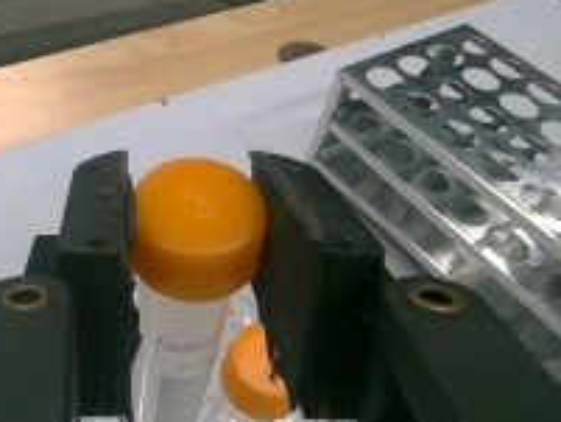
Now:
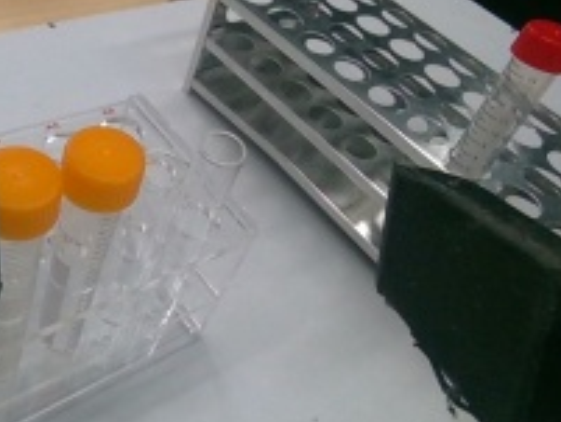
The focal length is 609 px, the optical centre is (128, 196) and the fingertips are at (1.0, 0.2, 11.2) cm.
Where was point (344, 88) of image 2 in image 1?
[487, 182]
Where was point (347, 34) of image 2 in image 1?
[489, 116]
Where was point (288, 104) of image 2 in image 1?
[422, 194]
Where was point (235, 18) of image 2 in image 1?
[360, 98]
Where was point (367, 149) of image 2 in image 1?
[517, 251]
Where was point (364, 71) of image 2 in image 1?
[509, 161]
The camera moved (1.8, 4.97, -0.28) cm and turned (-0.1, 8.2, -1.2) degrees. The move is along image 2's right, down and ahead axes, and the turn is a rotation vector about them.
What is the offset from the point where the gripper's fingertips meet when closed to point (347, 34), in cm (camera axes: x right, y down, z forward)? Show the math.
Same point in image 1: (489, 116)
Lens distortion: small
Corrected for the turn = (489, 116) rotated by (0.1, -8.2, 1.2) degrees = (381, 127)
Parallax in y = 127 − 34 = 93 px
Pixels from centre = 127 − 196 = -69 px
Depth = (focal length × move down − pixels from centre × move ahead) ÷ parallax = (609 × 4.97 − (-69) × (-0.28)) ÷ 93 = (3026.73 − 19.32) ÷ 93 = 3007.41 ÷ 93 = 32.3 cm
Right of the camera = (x − centre x) × depth ÷ focal length = (347 − 128) × 32.3 ÷ 609 = 11.6 cm
Down from the camera = (y − centre y) × depth ÷ focal length = (34 − 196) × 32.3 ÷ 609 = -8.6 cm
From the fingertips = (right, down, depth) − fingertips = (11.6, -8.6, 32.3) − (1.0, 0.2, 11.2) = (10.6, -8.8, 21.1) cm
If I closed now, would that point be between the fingertips? no
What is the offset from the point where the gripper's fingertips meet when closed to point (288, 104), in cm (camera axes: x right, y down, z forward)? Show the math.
Same point in image 1: (422, 194)
Lens distortion: small
Corrected for the turn = (422, 194) rotated by (0.1, -8.2, 1.2) degrees = (321, 198)
Parallax in y = 198 − 104 = 94 px
Pixels from centre = 198 − 196 = 2 px
Depth = (focal length × move down − pixels from centre × move ahead) ÷ parallax = (609 × 4.97 − 2 × (-0.28)) ÷ 94 = (3026.73 − (-0.56)) ÷ 94 = 3027.29 ÷ 94 = 32.2 cm
Right of the camera = (x − centre x) × depth ÷ focal length = (288 − 128) × 32.2 ÷ 609 = 8.5 cm
Down from the camera = (y − centre y) × depth ÷ focal length = (104 − 196) × 32.2 ÷ 609 = -4.9 cm
From the fingertips = (right, down, depth) − fingertips = (8.5, -4.9, 32.2) − (1.0, 0.2, 11.2) = (7.5, -5.1, 21.0) cm
If I closed now, would that point be between the fingertips? no
